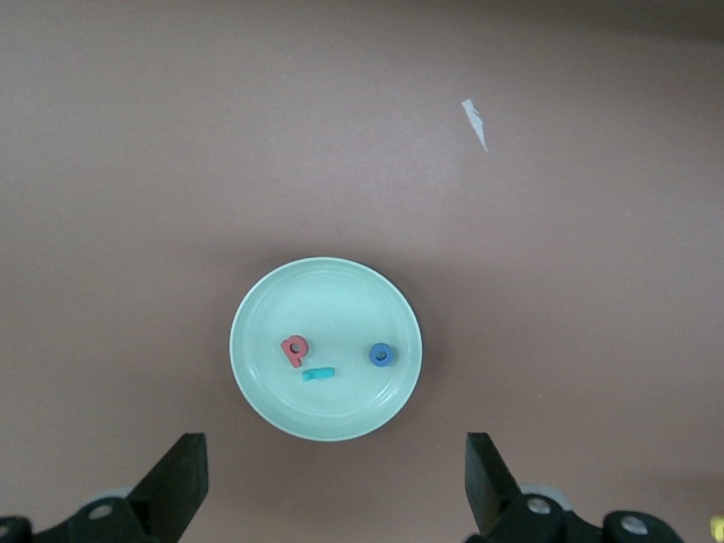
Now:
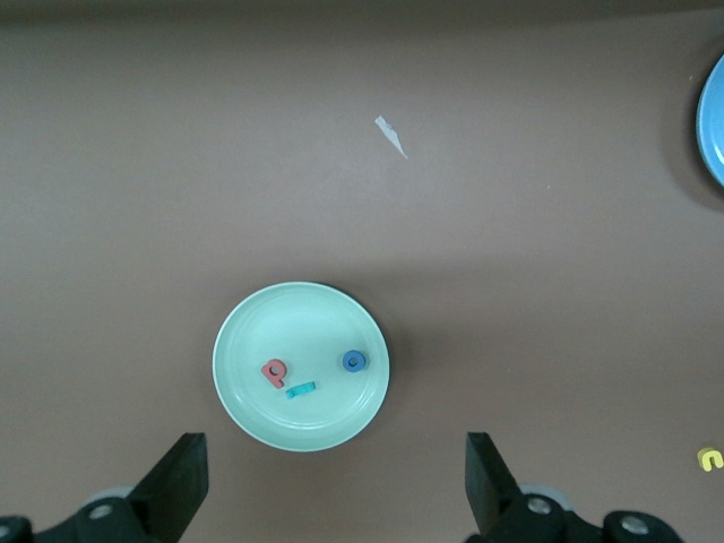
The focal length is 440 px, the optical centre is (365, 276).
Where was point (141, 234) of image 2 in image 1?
[180, 173]
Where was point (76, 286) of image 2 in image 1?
[96, 215]
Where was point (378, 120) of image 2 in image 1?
[465, 103]
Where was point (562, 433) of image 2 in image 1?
[579, 469]
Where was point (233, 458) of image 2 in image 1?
[231, 431]
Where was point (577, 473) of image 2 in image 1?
[584, 511]
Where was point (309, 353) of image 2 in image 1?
[336, 337]
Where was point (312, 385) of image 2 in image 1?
[332, 371]
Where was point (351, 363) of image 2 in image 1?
[378, 357]
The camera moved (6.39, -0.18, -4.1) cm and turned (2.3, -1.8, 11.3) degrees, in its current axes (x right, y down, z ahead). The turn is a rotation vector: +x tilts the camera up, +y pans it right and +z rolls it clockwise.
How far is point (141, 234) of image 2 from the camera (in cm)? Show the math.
Same point in image 1: (180, 173)
Lens distortion: small
Corrected for the turn = (180, 173) rotated by (-2.3, 1.8, -11.3) degrees = (183, 229)
Disparity in x = 183 − 141 = 42 px
Pixels from centre = 183 − 365 = -182 px
Depth = (focal length × move right − pixels from centre × move ahead) ÷ disparity = (440 × 6.39 − (-182) × (-4.1)) ÷ 42 = (2811.6 − 746.2) ÷ 42 = 2065.4 ÷ 42 = 49.2 cm
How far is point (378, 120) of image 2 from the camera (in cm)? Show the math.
Same point in image 1: (465, 103)
Lens distortion: small
Corrected for the turn = (465, 103) rotated by (-2.3, 1.8, -11.3) degrees = (444, 105)
Disparity in x = 444 − 378 = 66 px
Pixels from centre = 444 − 365 = 79 px
Depth = (focal length × move right − pixels from centre × move ahead) ÷ disparity = (440 × 6.39 − 79 × (-4.1)) ÷ 66 = (2811.6 − (-323.9)) ÷ 66 = 3135.5 ÷ 66 = 47.5 cm
